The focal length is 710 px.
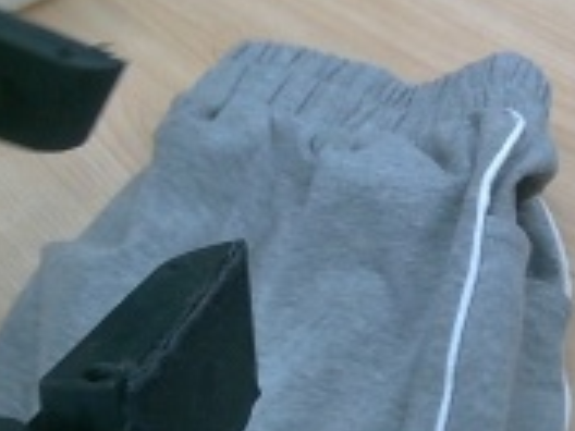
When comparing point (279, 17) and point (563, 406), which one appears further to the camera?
point (279, 17)

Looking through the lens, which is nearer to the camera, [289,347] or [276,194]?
[289,347]

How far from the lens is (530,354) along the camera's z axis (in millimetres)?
211

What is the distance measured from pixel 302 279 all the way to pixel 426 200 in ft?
0.151

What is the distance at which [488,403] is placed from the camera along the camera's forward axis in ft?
0.561

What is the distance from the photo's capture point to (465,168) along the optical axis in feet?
0.703

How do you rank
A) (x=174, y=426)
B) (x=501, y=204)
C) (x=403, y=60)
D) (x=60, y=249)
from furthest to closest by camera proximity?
(x=403, y=60) > (x=60, y=249) > (x=501, y=204) > (x=174, y=426)

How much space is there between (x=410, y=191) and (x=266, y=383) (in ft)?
0.233

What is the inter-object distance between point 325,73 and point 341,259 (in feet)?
0.302

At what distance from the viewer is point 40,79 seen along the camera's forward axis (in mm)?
141

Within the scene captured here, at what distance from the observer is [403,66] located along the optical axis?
1.134ft

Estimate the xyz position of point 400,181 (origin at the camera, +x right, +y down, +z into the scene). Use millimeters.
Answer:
(35, -11, 219)

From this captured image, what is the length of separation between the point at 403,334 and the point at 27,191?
17.9 centimetres

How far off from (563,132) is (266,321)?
177 mm

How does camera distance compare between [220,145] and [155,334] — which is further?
[220,145]

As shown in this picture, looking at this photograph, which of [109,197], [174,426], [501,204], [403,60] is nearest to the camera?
[174,426]

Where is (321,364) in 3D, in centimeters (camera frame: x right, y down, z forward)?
(1.0, 4.2, 20.4)

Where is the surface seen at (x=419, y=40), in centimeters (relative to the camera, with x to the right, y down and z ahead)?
(6.8, -8.9, 35.8)

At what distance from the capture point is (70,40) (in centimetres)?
14.5

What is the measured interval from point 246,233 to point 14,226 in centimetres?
10.6

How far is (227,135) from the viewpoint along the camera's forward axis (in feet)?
0.826

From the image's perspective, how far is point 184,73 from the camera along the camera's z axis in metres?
0.351

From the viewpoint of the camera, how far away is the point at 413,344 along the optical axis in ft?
0.654
